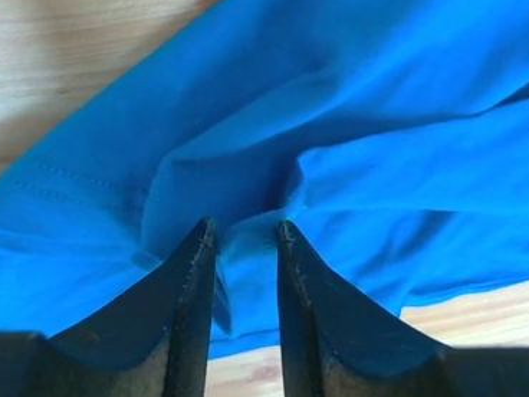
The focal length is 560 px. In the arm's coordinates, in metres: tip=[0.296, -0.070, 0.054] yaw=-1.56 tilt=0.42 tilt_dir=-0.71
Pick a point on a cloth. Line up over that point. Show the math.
Cloth: pixel (384, 99)
Where the gripper would land: (227, 197)
Error right in the picture ≈ 0.053 m
Error up in the picture ≈ 0.020 m
Picture right, in the arm's axes = (cos(yaw), sin(yaw)) = (cos(-1.56), sin(-1.56)) = (0.011, -1.000)
Picture up, in the arm's axes = (-sin(yaw), cos(yaw)) = (1.000, 0.011)
Move = error right × picture right + error up × picture up = 0.053 × (0.011, -1.000) + 0.020 × (1.000, 0.011) = (0.021, -0.053) m
New position = tip + move = (0.296, -0.070) + (0.021, -0.053) = (0.317, -0.123) m
Length of the move = √(0.021² + (-0.053)²) = 0.057 m
Lined up already (within 0.02 m)? 0.057 ≥ 0.02, so no
